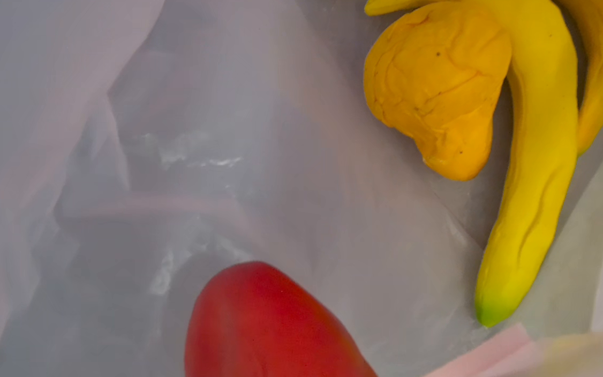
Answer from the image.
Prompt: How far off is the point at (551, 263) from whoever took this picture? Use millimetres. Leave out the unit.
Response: 209

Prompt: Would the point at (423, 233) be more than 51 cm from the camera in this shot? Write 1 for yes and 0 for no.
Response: 0

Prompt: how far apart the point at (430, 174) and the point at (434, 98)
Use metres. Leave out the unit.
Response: 0.064

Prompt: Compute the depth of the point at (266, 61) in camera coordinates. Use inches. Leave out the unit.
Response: 9.6

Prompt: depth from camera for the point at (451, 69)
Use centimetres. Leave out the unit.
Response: 16.5

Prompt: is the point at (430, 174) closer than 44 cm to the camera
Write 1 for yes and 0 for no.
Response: 1

